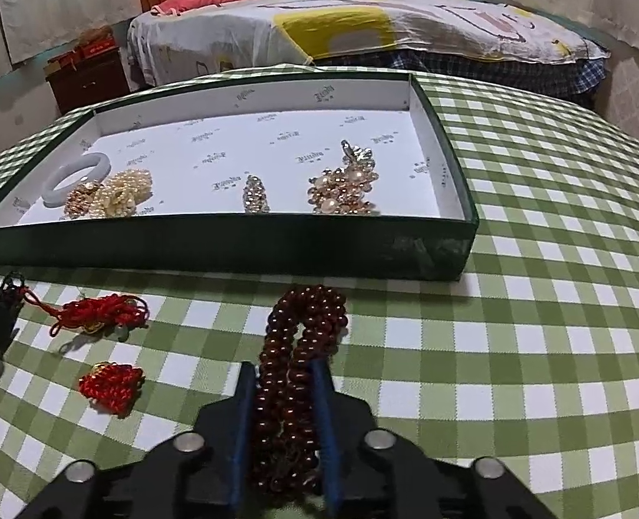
Depth-wise, which is further back, the bed at x=352, y=20 or the green checked cloth at x=557, y=351?
=> the bed
Work out whether the point at x=418, y=442 or the point at x=359, y=83 is the more distant one.
=> the point at x=359, y=83
Estimate how far from the lens the point at x=510, y=410 is.
=> 11.1 centimetres
What's the camera's distance to the point at x=372, y=484?
=> 6.5 centimetres
Any idea how far the point at x=418, y=442 is from the point at x=372, y=484?
=> 5.0 centimetres
